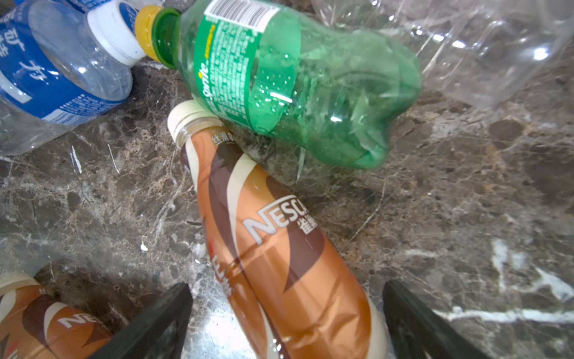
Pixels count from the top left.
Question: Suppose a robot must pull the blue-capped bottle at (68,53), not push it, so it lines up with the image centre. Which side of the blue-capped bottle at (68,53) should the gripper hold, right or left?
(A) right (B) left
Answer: A

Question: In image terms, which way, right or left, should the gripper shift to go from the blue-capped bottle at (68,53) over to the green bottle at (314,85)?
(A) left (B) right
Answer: B

